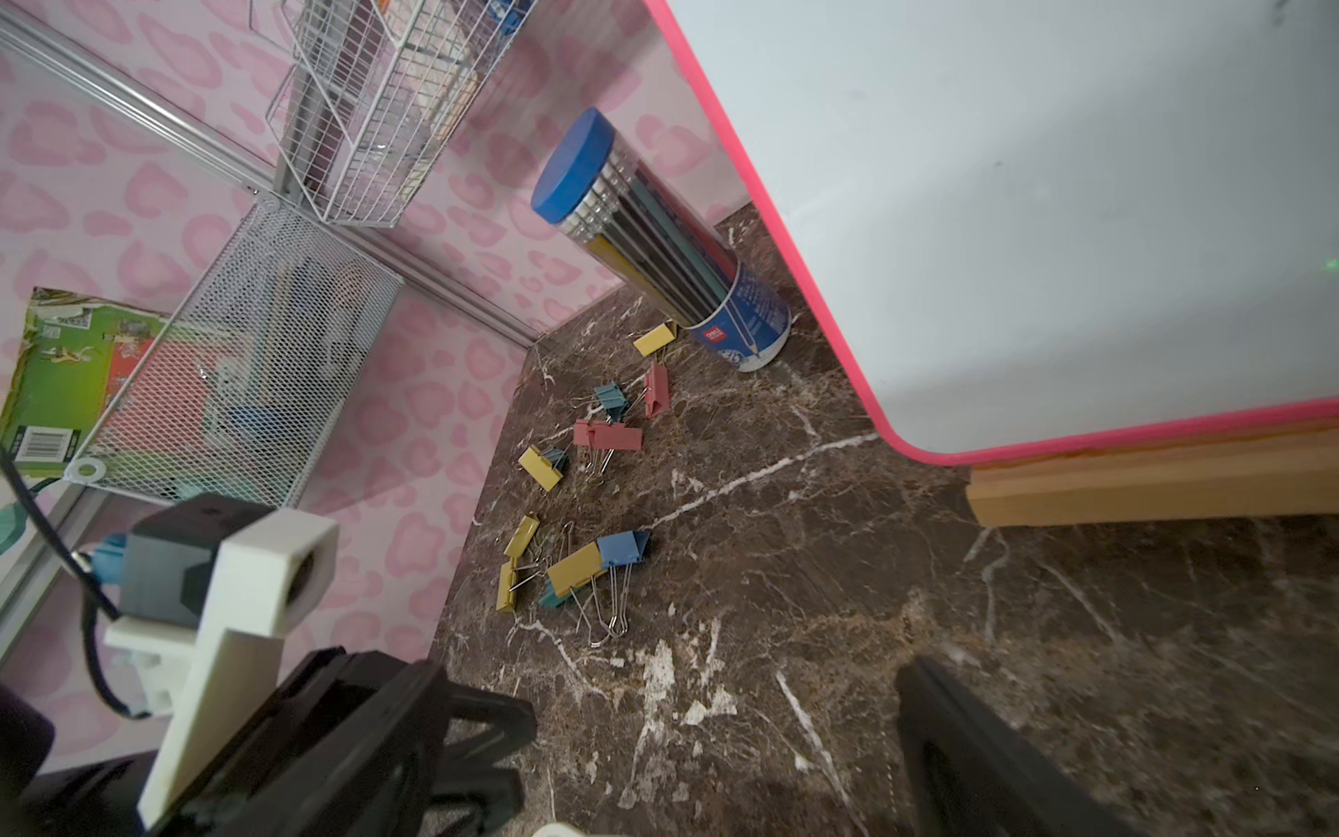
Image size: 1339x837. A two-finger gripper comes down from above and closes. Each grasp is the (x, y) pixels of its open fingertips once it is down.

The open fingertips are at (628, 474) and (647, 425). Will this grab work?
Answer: No

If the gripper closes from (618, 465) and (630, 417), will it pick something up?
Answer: Yes

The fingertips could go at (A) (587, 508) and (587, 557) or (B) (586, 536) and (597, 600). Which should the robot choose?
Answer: B

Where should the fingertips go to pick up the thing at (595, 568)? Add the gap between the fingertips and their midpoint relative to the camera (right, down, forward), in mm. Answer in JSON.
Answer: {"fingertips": [[607, 531], [608, 587]], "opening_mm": 51, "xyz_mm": [-52, 118, 429]}

